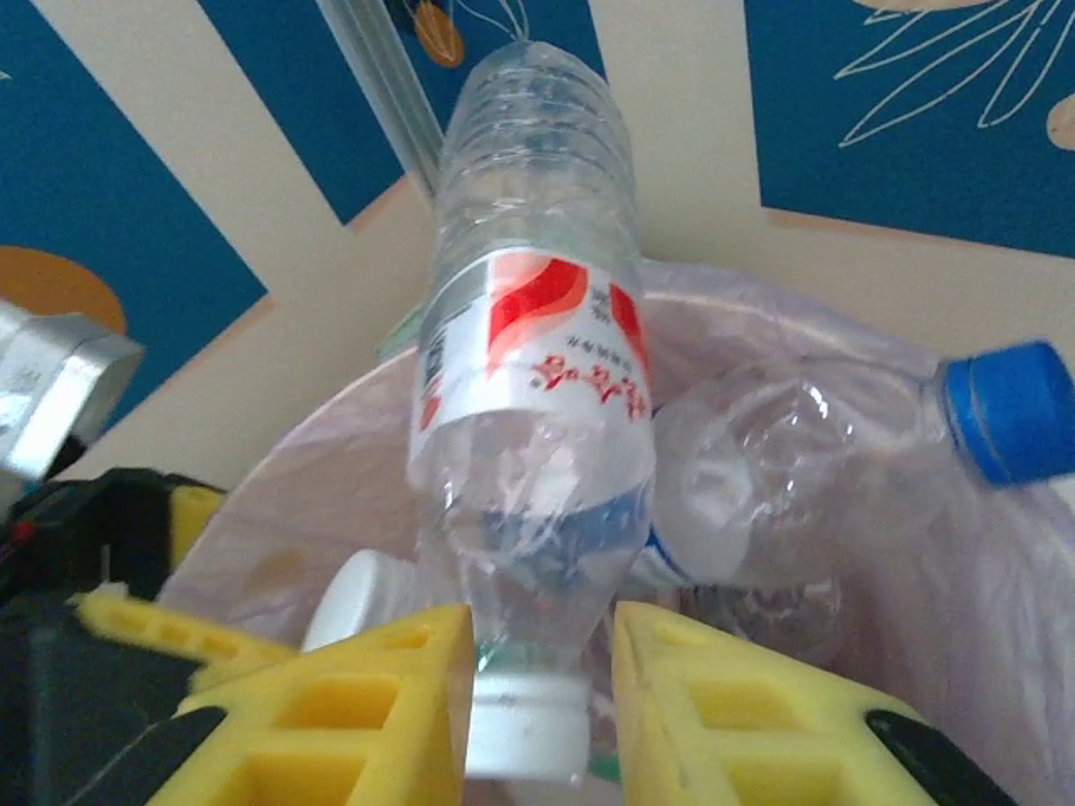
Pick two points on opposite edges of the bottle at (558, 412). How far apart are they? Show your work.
Actual size ≈ 5.7 cm
Edge pixels: (414, 403), (649, 419)
Size in pixels = √((649 - 414)² + (419 - 403)²) = 236 px
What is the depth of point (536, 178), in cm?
18.4
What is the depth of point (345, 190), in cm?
70.4
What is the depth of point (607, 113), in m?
0.219
